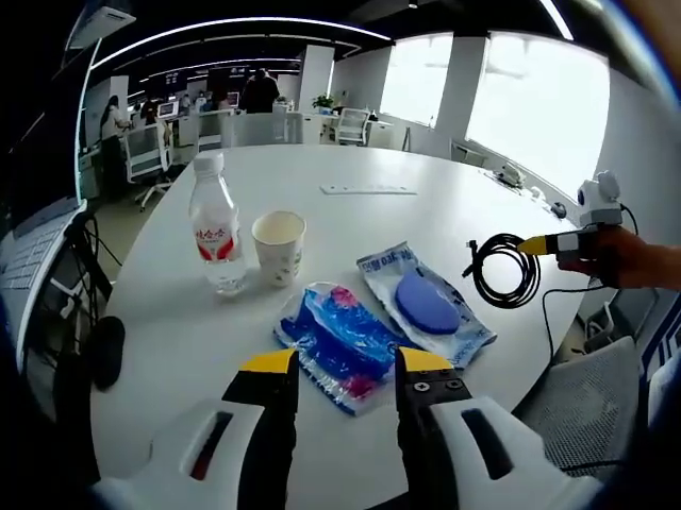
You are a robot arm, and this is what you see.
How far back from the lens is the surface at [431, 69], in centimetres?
~259.9 cm

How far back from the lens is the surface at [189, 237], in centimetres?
~33.8 cm

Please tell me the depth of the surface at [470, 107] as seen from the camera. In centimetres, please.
~218.4 cm

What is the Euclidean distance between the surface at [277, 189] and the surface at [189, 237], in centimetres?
~25.8 cm

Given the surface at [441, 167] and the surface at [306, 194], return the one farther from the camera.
the surface at [441, 167]

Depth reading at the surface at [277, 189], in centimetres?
~53.1 cm

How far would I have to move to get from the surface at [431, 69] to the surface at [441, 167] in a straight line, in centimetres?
~312.1 cm

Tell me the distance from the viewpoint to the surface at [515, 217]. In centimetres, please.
~71.6 cm

